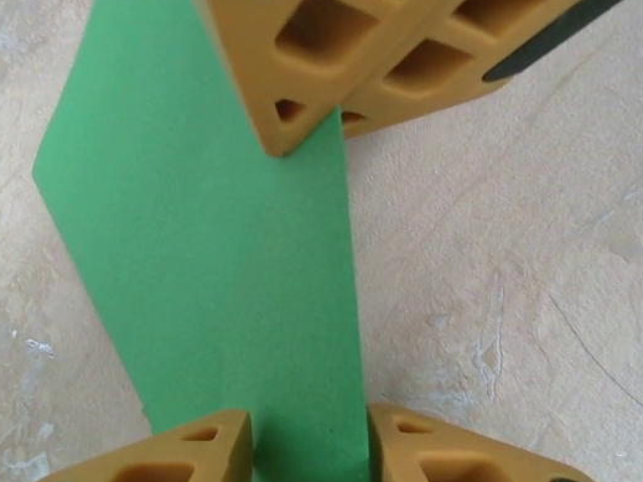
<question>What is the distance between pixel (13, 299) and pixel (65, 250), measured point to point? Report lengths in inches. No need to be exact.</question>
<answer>The distance separating pixel (13, 299) and pixel (65, 250) is roughly 1 inch.</answer>
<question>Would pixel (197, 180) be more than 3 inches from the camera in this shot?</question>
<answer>Yes.</answer>
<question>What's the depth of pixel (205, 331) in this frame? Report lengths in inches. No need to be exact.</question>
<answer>Seen from the camera, pixel (205, 331) lies at a depth of 5 inches.</answer>
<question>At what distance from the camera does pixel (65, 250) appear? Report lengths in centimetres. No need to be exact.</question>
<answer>The depth of pixel (65, 250) is 16 centimetres.</answer>
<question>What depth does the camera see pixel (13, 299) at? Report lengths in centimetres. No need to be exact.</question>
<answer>From where the picture was taken, pixel (13, 299) is about 16 centimetres away.</answer>
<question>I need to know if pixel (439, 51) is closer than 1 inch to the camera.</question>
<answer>No.</answer>
